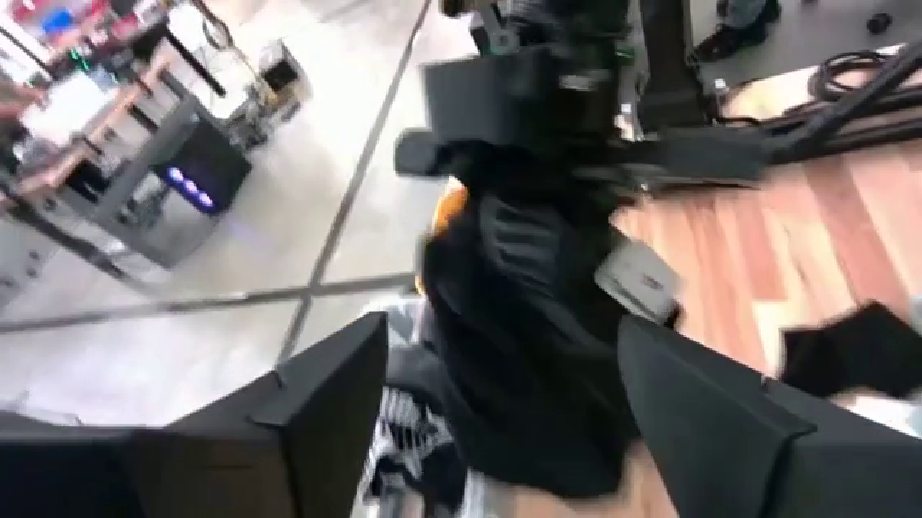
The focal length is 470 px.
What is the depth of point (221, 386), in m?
2.177
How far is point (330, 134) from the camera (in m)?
3.318
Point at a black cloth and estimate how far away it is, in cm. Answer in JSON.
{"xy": [856, 353], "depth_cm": 43.4}
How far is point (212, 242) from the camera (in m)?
3.110
